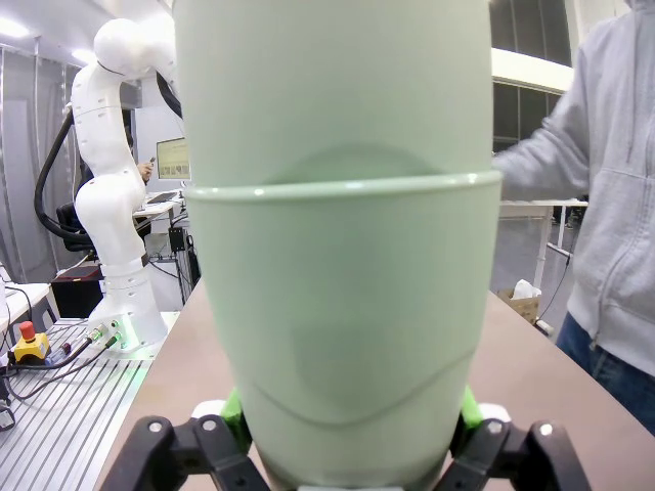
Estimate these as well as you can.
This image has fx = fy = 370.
Q1. what is distance of the spot at pixel (127, 455) to the camera
In inches, please. Tell me briefly.
A1. I'd estimate 2.9 inches.

Q2. Tell me how far into the scene the spot at pixel (606, 456) sits, measured from the camera. In inches, please. Tell me briefly.
A2. The camera is 10.4 inches from the spot at pixel (606, 456).

Q3. Where along the depth axis is the spot at pixel (573, 181), counting from the camera in inches? Tell me briefly.
A3. About 19.2 inches.

Q4. camera to the spot at pixel (604, 418) distance pls
In inches, please. Tell me briefly.
A4. Close to 12.5 inches.

Q5. I need to know: is the spot at pixel (412, 400) over 5 inches from the camera?
A5. No

Q6. How much distance lies between the spot at pixel (97, 16) and the spot at pixel (606, 456), point to point in inches? Tell me briefly.
A6. Approximately 183.1 inches.

Q7. Work out how far the spot at pixel (412, 400) is from the spot at pixel (127, 455). In inches, please. Tell me briefly.
A7. I'd say 2.8 inches.

